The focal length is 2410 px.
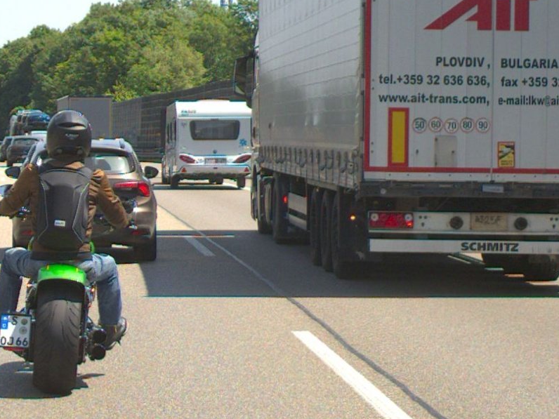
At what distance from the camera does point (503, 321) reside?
20.2 meters

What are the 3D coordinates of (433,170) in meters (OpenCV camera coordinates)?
(1.44, -0.36, 22.73)

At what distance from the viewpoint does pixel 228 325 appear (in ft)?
64.7

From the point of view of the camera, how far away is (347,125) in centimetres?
2641

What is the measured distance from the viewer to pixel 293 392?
14.5 meters

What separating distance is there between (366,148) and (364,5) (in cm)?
161

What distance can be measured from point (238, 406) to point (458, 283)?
39.6 feet

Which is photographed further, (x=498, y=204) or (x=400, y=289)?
(x=498, y=204)

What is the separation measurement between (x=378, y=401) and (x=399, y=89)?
8.79 m

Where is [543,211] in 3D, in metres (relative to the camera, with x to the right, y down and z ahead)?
(2.63, 0.02, 24.21)

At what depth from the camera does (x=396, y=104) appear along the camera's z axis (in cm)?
2253

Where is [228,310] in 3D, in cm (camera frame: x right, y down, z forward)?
(-44, 87, 2086)

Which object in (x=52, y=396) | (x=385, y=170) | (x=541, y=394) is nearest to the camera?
(x=52, y=396)

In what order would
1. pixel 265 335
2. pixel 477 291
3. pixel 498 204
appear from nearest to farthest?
pixel 265 335
pixel 477 291
pixel 498 204

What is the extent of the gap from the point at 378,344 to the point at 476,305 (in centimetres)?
453

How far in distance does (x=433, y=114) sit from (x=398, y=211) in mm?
2155

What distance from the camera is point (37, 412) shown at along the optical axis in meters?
13.2

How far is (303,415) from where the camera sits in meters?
13.2

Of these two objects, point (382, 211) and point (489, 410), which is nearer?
point (489, 410)

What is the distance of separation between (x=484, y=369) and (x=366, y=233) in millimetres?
8999

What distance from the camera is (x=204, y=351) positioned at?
1714 cm

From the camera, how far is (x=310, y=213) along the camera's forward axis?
33152 mm

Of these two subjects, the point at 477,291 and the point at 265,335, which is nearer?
the point at 265,335
